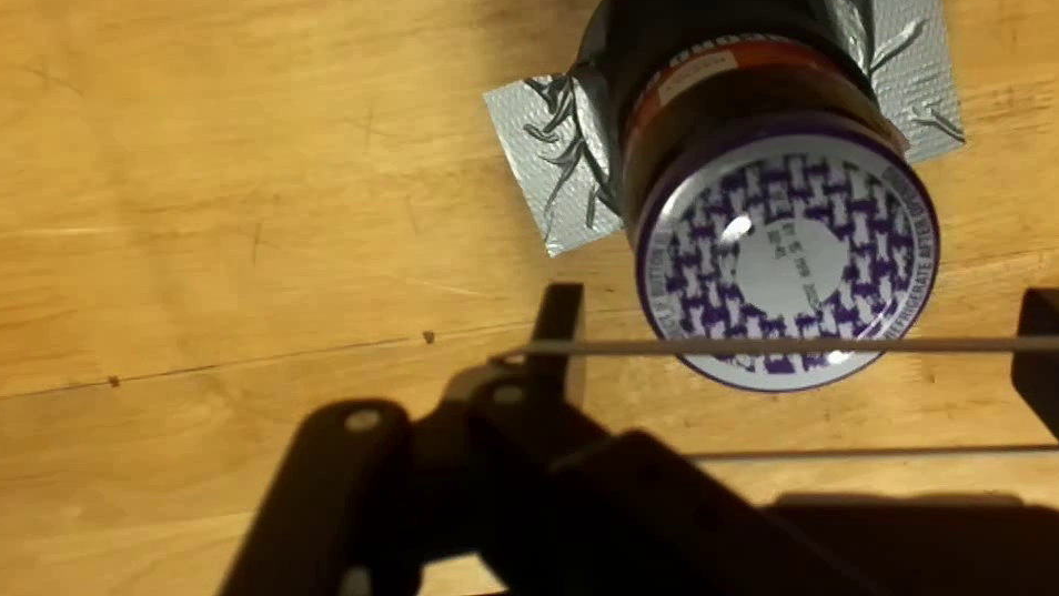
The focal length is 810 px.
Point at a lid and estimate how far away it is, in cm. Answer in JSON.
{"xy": [786, 236], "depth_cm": 16.0}
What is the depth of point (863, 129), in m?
0.158
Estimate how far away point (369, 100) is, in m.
0.291
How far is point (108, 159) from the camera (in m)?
0.298
